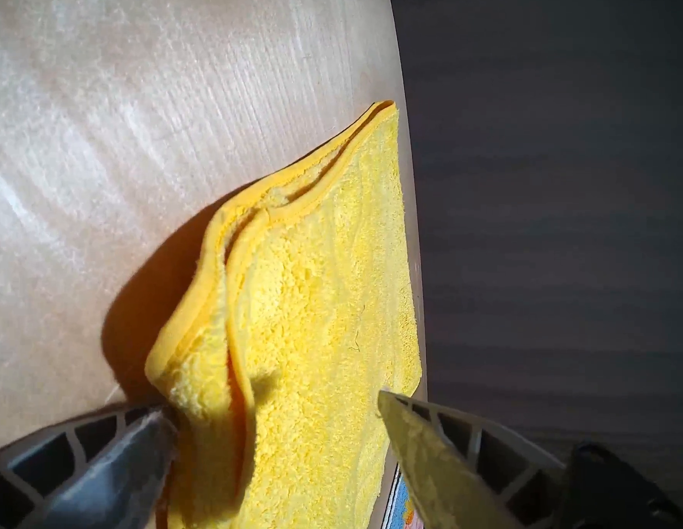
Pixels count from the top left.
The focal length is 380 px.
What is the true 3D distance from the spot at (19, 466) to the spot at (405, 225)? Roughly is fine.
0.44 metres
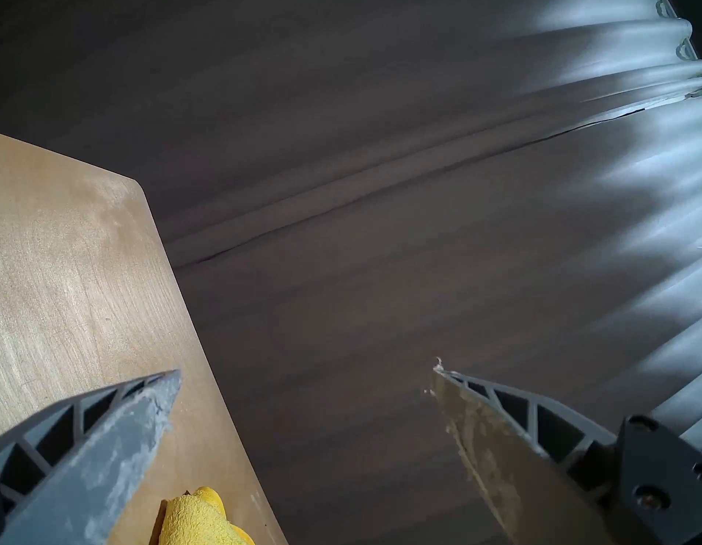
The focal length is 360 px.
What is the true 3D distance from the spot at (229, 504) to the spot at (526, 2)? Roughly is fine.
1.56 metres
